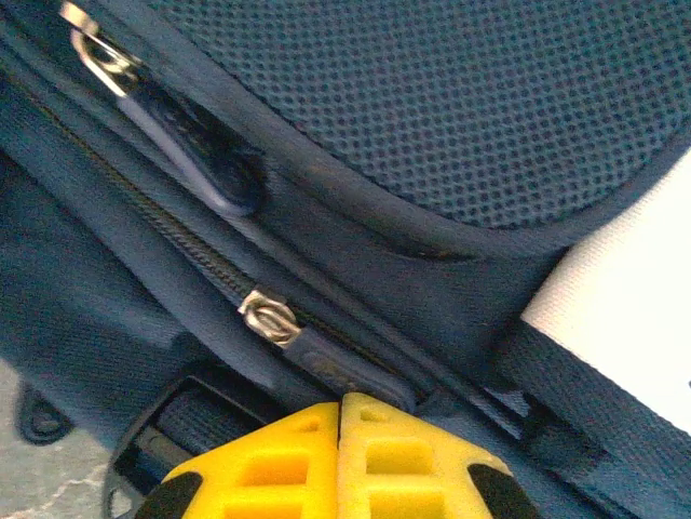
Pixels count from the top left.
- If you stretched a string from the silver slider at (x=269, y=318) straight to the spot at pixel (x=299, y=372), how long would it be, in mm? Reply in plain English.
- As the crow flies, the silver slider at (x=269, y=318) to the spot at pixel (x=299, y=372) is 14 mm.
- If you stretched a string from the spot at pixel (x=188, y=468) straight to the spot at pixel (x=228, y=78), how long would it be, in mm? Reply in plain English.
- As the crow flies, the spot at pixel (x=188, y=468) to the spot at pixel (x=228, y=78) is 60 mm.
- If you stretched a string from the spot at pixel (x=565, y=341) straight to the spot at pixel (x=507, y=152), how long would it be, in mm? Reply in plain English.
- As the crow flies, the spot at pixel (x=565, y=341) to the spot at pixel (x=507, y=152) is 37 mm.
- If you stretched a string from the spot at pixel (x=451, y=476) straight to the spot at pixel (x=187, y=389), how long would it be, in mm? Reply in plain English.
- As the crow flies, the spot at pixel (x=451, y=476) to the spot at pixel (x=187, y=389) is 56 mm.
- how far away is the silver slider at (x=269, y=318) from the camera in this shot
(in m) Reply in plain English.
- The silver slider at (x=269, y=318) has a depth from the camera of 0.086 m.
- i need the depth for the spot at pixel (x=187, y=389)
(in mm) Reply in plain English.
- Along the camera's viewing axis, the spot at pixel (x=187, y=389) is 89 mm out.
